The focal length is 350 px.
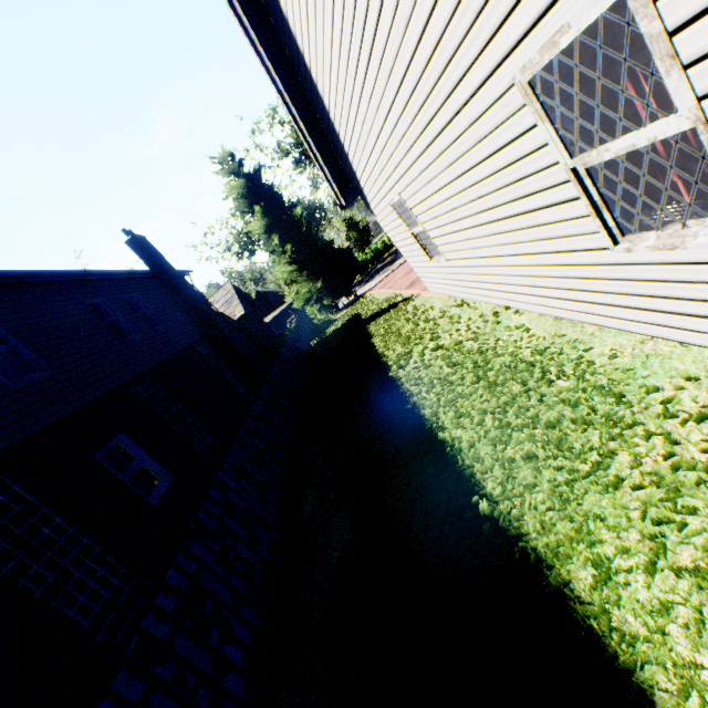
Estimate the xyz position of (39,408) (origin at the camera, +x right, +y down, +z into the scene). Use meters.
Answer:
(-6.04, 1.05, 6.79)

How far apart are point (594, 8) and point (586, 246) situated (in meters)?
1.77

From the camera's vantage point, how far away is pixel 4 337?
23.9 ft

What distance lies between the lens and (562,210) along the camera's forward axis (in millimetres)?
3109

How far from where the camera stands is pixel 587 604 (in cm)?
203

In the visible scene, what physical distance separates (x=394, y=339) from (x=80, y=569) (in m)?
6.82

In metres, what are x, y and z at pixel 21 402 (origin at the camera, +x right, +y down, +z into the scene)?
(-6.18, 0.90, 6.59)

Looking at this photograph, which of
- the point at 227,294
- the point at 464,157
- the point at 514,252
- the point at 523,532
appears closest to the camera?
the point at 523,532

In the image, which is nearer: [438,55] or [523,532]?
[523,532]

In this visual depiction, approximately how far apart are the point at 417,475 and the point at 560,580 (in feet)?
5.82

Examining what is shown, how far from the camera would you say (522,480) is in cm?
294

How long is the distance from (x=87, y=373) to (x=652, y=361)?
10425 mm

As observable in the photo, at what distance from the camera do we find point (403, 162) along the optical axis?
5.29m

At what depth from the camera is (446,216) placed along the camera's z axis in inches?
210

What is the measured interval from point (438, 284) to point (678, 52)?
7.01 m

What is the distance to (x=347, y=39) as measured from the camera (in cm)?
415

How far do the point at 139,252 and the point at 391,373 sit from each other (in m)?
14.4

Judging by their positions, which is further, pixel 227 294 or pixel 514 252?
pixel 227 294

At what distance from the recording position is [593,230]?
296cm

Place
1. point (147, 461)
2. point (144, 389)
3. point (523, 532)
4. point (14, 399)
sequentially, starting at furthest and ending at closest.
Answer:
point (144, 389), point (147, 461), point (14, 399), point (523, 532)

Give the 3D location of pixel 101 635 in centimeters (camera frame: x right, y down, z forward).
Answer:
(-367, 409, 514)

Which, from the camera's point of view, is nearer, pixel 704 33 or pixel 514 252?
pixel 704 33

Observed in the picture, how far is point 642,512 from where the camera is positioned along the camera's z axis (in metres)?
2.19
